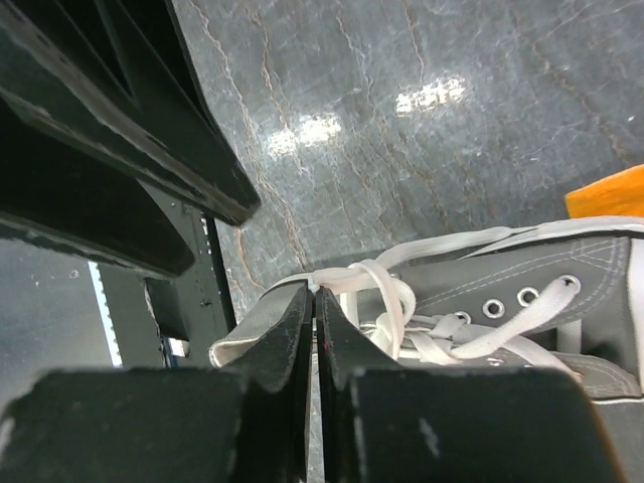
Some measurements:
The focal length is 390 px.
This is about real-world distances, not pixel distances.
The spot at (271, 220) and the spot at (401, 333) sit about 13.3 cm from each other.
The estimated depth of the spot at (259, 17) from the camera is 25.4 cm.
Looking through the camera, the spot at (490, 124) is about 21.4 cm away.
